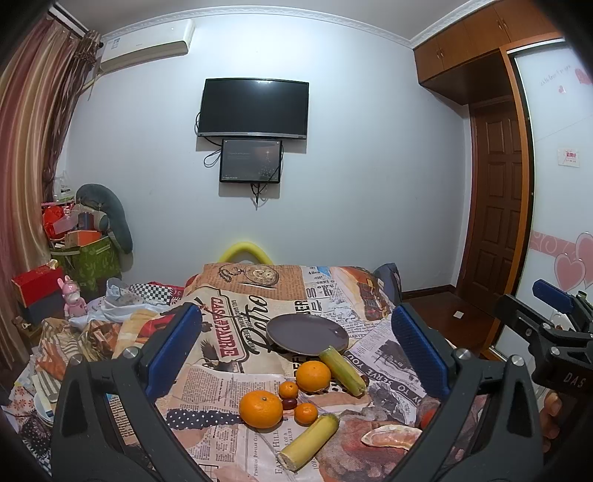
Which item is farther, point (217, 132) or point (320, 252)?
point (320, 252)

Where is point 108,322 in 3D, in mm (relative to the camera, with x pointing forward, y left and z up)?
(503, 599, -263)

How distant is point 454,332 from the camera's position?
52.73 inches

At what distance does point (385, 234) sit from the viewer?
1743 mm

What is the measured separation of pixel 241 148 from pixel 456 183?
1962 mm

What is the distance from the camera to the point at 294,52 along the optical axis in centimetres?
129.5

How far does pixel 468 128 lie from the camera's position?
5.348 ft

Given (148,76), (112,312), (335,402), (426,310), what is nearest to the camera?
(335,402)

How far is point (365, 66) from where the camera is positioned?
140.2 centimetres

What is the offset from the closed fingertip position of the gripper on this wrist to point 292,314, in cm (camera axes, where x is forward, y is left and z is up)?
(45.5, 1.1, -16.6)

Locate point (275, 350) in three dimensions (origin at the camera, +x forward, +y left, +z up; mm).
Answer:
(448, 47, -238)

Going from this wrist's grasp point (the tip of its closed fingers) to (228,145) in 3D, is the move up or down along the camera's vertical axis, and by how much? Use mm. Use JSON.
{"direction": "up", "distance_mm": 623}

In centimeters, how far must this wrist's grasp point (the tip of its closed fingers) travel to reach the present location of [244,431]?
28.1

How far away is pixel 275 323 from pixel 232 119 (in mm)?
1286

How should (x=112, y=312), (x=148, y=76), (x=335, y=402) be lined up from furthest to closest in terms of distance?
1. (x=148, y=76)
2. (x=112, y=312)
3. (x=335, y=402)

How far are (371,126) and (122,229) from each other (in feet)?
6.456

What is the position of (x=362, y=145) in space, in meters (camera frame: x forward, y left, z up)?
(1.552, -0.486, 0.693)

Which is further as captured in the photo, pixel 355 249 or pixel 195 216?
pixel 355 249

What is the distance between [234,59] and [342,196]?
1.319 m

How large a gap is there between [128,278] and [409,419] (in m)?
1.909

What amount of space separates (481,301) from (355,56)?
8.020 ft

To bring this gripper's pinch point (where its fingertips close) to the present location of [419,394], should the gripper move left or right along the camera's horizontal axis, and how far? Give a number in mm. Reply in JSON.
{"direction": "right", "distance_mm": 237}

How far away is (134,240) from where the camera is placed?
136.9 centimetres

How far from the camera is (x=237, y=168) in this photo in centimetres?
135.6

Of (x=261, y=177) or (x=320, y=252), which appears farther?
(x=320, y=252)

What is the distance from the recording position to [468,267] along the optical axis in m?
1.792

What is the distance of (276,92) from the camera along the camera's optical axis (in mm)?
1299
